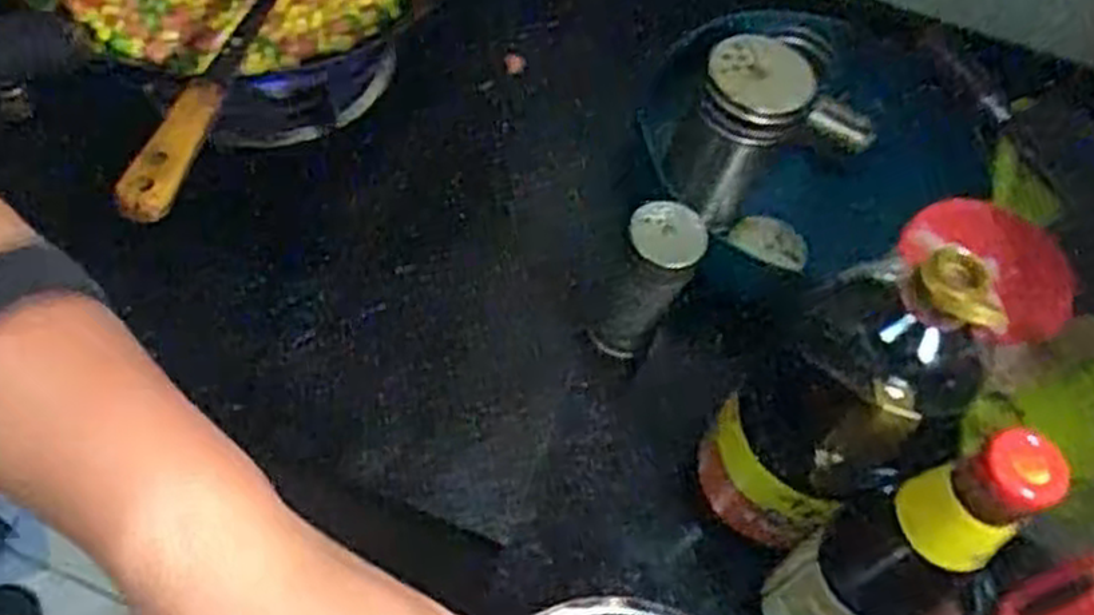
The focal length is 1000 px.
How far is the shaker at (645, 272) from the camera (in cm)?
68.7
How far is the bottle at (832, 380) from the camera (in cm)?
57.6
